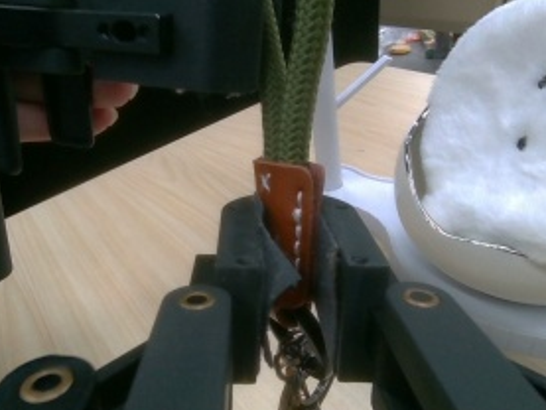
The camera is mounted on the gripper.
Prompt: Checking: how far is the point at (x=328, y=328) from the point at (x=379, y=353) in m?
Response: 0.011 meters

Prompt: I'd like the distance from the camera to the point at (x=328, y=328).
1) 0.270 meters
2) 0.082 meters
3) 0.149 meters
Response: 2

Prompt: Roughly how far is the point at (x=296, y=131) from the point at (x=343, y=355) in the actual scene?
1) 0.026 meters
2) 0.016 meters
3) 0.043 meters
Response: 3

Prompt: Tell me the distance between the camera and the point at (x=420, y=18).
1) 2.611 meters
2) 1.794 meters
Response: 2

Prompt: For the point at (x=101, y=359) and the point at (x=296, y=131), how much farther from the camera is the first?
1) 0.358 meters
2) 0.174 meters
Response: 2

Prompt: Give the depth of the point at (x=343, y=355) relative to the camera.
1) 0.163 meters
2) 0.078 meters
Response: 2

